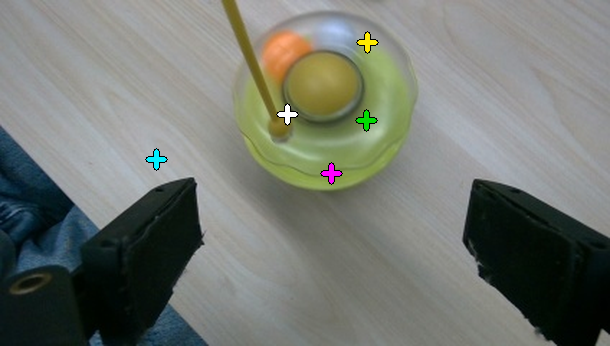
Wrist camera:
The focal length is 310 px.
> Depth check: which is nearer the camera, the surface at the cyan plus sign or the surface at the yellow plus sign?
Closer: the surface at the yellow plus sign
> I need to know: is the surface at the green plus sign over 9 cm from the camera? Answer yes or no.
yes
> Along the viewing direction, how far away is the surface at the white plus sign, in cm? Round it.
Roughly 14 cm from the viewpoint.
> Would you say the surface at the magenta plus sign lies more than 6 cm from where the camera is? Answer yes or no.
yes
